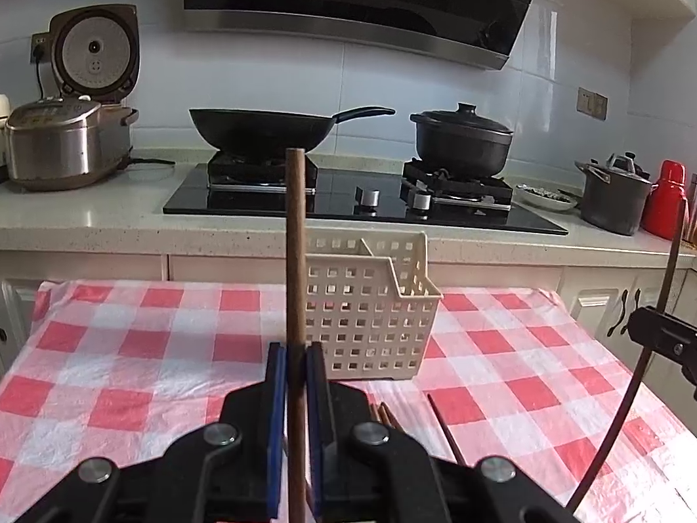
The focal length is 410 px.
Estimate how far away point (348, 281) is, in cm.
37.1
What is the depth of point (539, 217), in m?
0.824
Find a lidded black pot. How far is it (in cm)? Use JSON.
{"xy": [463, 140], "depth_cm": 78.3}
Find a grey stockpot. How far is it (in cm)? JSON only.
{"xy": [617, 199], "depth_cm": 78.2}
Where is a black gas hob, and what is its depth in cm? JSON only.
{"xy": [364, 199], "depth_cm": 69.5}
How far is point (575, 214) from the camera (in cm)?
92.8
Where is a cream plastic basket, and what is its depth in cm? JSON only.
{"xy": [374, 324], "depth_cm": 39.6}
